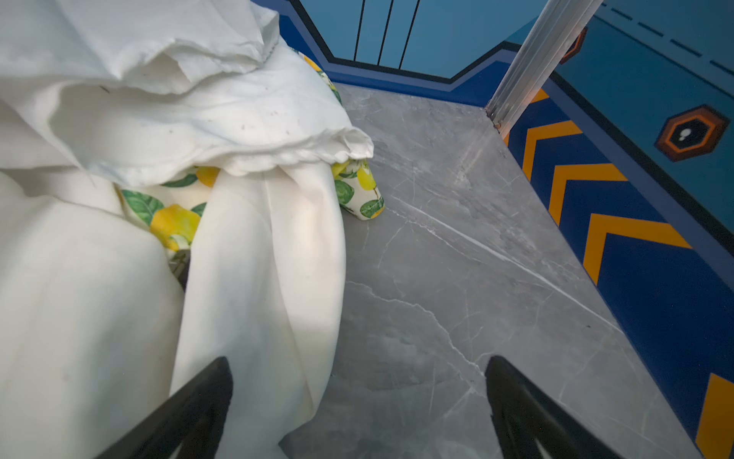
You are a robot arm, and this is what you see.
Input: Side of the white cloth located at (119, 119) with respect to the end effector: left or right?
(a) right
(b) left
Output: (b) left
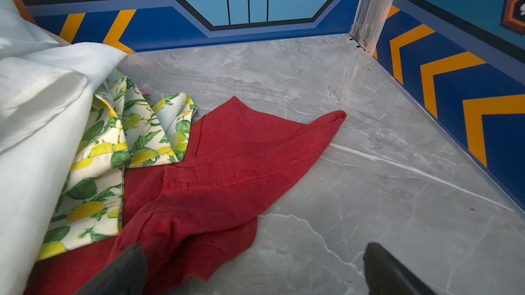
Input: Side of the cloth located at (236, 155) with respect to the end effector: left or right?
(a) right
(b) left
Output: (b) left
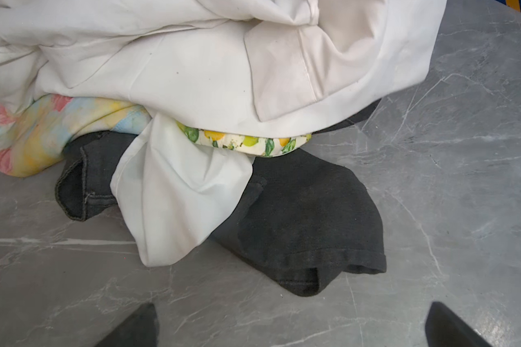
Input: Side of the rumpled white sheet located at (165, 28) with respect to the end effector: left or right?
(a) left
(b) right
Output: (a) left
